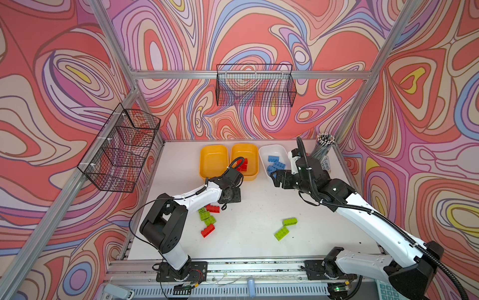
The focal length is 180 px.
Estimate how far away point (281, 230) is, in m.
0.85
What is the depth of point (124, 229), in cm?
86.9
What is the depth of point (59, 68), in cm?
57.1
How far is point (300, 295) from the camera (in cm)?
70.8
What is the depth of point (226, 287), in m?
0.71
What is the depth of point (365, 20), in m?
0.79
